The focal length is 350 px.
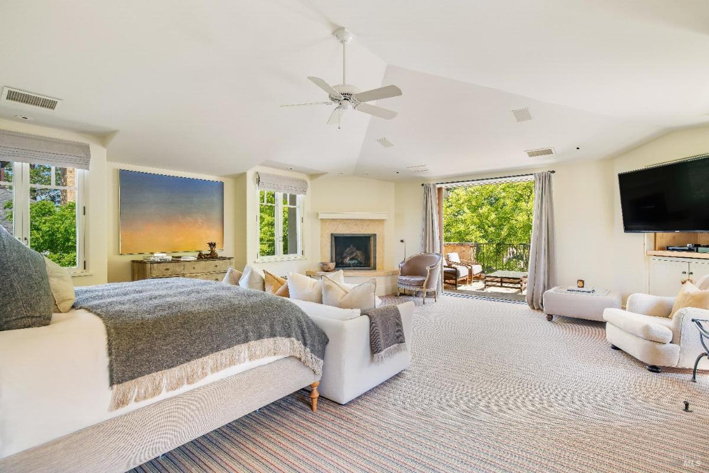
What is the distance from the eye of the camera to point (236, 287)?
2.75 metres

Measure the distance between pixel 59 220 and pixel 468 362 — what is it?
5015mm

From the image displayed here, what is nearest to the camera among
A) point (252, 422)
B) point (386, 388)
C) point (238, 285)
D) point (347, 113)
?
point (252, 422)

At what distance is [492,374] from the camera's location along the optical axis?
314cm

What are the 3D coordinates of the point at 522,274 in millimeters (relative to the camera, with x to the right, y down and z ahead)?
(3635, 814, 7652)

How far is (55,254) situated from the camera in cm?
427

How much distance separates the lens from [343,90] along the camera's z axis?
121 inches

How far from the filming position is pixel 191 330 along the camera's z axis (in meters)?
1.88

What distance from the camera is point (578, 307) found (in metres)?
4.87

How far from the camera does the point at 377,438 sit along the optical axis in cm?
213

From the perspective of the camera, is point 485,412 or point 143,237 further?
point 143,237

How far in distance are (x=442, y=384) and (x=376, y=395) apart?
60cm

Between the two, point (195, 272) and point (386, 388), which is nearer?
point (386, 388)

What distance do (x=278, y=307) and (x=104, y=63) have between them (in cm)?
279

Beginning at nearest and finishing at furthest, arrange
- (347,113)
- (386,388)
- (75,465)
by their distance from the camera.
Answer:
(75,465) → (386,388) → (347,113)

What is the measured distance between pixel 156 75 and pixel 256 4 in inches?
54.1

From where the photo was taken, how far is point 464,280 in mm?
9086

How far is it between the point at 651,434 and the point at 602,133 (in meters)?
3.84

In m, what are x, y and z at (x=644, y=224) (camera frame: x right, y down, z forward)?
(4.00, -0.16, 4.87)

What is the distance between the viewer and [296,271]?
7078 mm

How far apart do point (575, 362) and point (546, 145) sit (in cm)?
314

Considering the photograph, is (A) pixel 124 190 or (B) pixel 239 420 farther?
(A) pixel 124 190

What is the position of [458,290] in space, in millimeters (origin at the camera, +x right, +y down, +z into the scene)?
(2394, 1227, 8094)
